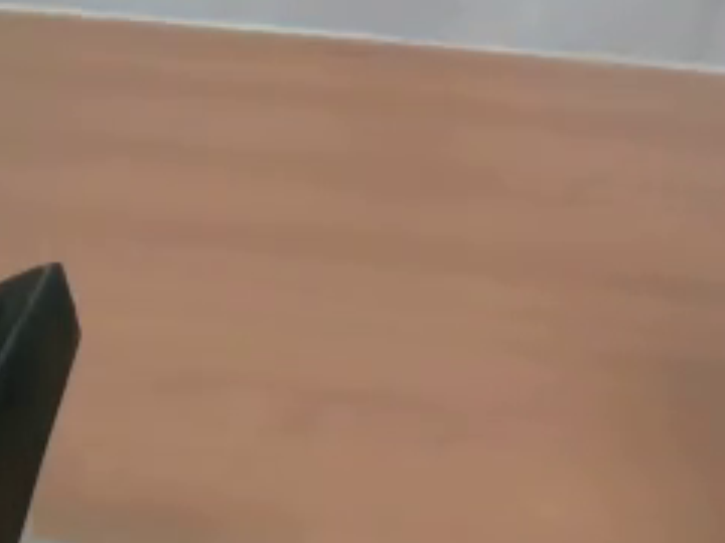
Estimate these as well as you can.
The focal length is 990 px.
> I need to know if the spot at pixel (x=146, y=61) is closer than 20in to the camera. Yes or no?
no
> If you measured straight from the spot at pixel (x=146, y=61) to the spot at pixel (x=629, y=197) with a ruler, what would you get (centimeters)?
roughly 43.8cm
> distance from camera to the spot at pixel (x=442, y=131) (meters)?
roughly 0.821m
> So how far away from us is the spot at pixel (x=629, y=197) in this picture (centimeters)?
roughly 75.6cm
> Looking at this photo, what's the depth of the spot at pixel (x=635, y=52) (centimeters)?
roughly 94.6cm
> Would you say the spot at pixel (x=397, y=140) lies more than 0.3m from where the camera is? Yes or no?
yes
